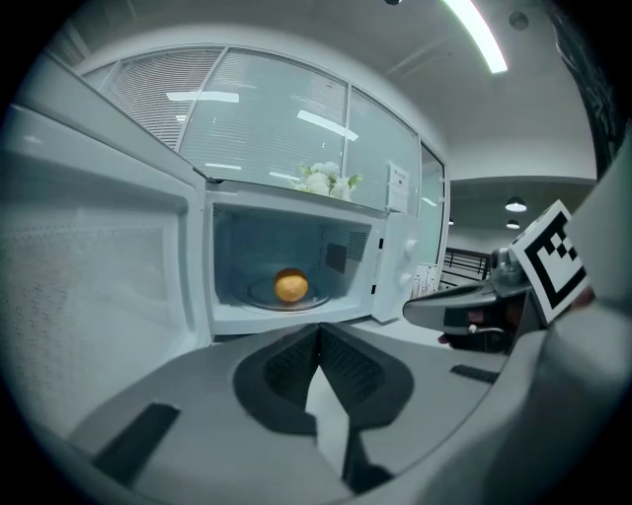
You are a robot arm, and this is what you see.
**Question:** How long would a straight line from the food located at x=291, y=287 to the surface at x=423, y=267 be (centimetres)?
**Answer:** 43.8 centimetres

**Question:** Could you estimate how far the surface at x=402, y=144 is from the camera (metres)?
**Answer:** 1.272 metres

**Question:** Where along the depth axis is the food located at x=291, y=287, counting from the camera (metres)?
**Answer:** 0.259 metres

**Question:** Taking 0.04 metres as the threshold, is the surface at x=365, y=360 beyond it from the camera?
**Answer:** Yes

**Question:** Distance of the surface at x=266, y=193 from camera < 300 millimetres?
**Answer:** Yes

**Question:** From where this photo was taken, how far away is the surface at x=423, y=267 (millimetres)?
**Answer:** 438 millimetres

